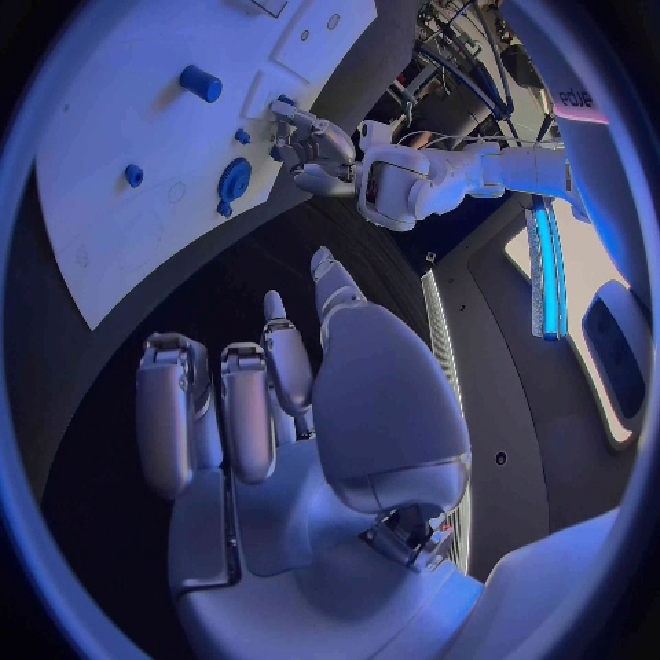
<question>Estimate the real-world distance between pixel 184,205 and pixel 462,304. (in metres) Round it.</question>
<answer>Close to 2.5 m.</answer>
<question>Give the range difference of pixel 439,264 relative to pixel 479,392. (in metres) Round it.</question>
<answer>The gap is 1.4 m.</answer>
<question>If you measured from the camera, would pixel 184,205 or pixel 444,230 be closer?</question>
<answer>The nearer one is pixel 184,205.</answer>
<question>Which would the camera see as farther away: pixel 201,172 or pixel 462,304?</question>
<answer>Probably pixel 462,304.</answer>
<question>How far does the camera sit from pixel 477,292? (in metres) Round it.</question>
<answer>Roughly 1.7 m.</answer>
